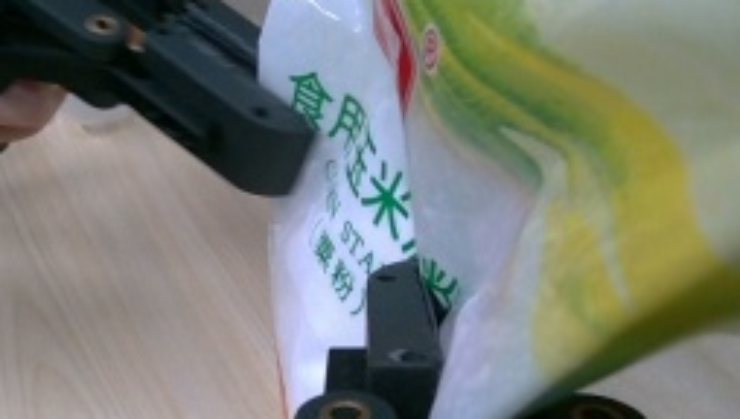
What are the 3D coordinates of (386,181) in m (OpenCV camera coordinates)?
(0.003, -0.005, 0.118)

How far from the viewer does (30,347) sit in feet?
0.81

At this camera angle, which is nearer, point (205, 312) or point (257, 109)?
point (257, 109)

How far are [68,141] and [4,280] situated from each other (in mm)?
94

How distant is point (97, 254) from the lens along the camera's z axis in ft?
0.90

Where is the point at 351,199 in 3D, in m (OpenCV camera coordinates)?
(-0.004, -0.002, 0.129)

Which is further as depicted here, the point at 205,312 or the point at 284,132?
the point at 205,312

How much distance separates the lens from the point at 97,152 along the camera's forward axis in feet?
1.07

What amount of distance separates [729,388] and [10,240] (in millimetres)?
299

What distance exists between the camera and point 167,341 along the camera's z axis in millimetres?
235

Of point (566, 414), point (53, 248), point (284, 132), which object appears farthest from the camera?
point (53, 248)

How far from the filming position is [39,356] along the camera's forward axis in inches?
9.54

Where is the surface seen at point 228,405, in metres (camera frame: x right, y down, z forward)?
(-0.048, 0.067, 0.210)

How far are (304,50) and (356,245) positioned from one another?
0.04 meters

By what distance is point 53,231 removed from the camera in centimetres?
29.2

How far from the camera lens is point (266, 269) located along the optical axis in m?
0.25

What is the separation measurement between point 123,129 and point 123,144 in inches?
0.52

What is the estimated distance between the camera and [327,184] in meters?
0.14

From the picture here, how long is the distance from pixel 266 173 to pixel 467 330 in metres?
0.07

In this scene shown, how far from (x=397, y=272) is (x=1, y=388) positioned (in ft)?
0.67

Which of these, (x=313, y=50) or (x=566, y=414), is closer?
(x=566, y=414)

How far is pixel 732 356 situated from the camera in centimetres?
18.7

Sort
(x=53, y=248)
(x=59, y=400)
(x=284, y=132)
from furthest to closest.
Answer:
(x=53, y=248) → (x=59, y=400) → (x=284, y=132)
